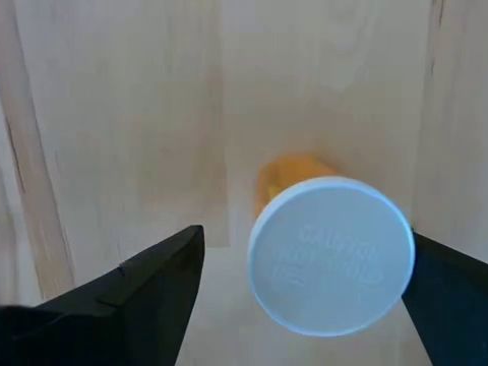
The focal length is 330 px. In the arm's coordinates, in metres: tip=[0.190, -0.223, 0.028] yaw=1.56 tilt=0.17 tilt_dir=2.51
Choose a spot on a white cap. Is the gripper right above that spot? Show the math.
White cap: pixel (330, 240)
Where the gripper would land: (303, 242)
Error right in the image ≈ 0.002 m
Error up in the image ≈ 0.011 m
Image right, in the arm's axes = (cos(yaw), sin(yaw)) = (cos(1.56), sin(1.56)) = (0.011, 1.000)
Image up, in the arm's axes = (-sin(yaw), cos(yaw)) = (-1.000, 0.011)
Move = error right × image right + error up × image up = 0.002 × (0.011, 1.000) + 0.011 × (-1.000, 0.011) = (-0.011, 0.002) m
Goal = tip + move = (0.190, -0.223) + (-0.011, 0.002) = (0.179, -0.221) m
Length of the move = √((-0.011)² + 0.002²) = 0.011 m
Lined up (within 0.02 m)? 0.011 < 0.02, so yes
